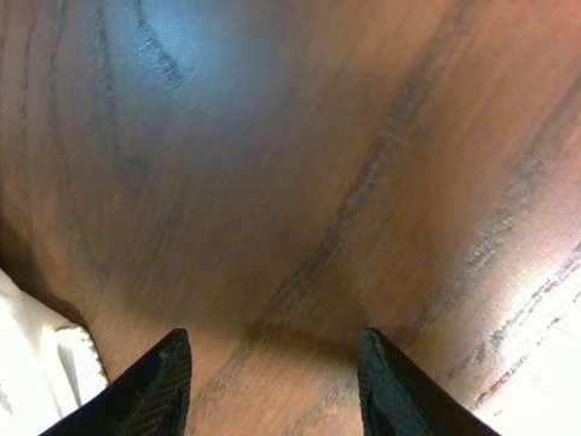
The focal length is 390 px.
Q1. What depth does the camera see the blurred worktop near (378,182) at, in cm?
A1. 8.7 cm.

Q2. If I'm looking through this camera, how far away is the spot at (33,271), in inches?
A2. 5.0 in.

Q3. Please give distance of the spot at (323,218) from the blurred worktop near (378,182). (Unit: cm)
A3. 1.5 cm.

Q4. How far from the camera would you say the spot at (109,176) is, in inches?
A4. 4.3 in.

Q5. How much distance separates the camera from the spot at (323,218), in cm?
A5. 9.3 cm.

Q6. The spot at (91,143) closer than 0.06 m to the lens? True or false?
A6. False.

